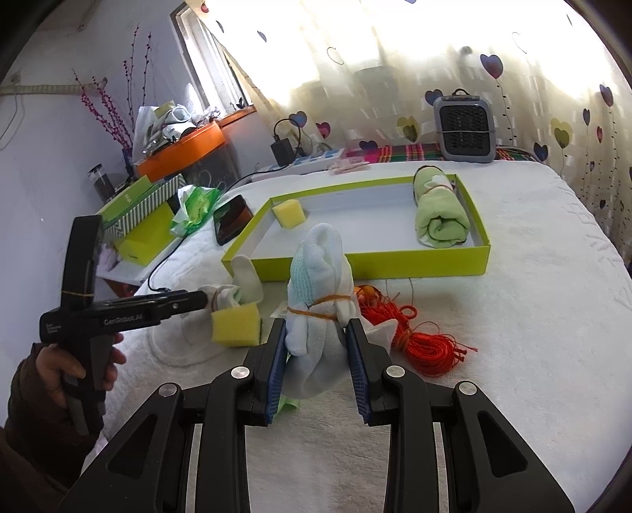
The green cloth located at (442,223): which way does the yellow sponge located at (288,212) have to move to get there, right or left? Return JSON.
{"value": "right"}
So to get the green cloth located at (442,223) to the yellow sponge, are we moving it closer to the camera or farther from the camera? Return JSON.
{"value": "farther"}
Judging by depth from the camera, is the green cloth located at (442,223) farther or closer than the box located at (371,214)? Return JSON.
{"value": "closer"}
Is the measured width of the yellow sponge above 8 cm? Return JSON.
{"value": false}
